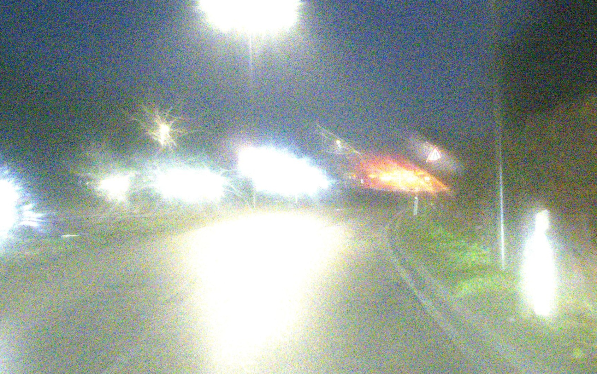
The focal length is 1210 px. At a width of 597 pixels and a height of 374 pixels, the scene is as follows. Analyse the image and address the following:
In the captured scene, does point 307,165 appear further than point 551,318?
Yes

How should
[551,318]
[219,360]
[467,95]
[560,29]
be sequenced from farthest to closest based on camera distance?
1. [467,95]
2. [560,29]
3. [551,318]
4. [219,360]

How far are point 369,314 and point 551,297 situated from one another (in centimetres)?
286

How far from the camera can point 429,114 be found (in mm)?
52914

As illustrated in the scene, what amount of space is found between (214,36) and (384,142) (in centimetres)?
878

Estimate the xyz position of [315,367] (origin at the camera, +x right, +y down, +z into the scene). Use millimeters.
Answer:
(136, 1446, 9769)

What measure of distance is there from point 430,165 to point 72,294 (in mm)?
38408

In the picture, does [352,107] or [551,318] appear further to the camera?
[352,107]

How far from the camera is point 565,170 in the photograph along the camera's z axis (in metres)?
13.7

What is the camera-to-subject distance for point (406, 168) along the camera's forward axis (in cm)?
5315

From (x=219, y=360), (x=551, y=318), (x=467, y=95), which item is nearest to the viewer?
(x=219, y=360)

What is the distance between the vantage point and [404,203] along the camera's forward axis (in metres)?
53.1

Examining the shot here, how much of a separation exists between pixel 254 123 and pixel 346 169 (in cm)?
454

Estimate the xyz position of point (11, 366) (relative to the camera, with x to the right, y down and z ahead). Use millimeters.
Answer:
(-2265, 1409, 9591)

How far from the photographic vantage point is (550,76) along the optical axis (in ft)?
114

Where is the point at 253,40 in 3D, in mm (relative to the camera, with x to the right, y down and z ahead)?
(-1989, -6360, 53145)

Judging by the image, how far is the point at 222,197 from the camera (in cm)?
5343

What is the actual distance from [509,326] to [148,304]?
15.1ft

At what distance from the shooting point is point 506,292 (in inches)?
555

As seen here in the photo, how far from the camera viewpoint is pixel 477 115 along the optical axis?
5278cm

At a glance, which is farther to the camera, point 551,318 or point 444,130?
point 444,130

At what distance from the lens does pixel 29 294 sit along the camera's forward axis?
1572cm

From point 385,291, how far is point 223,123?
37231mm
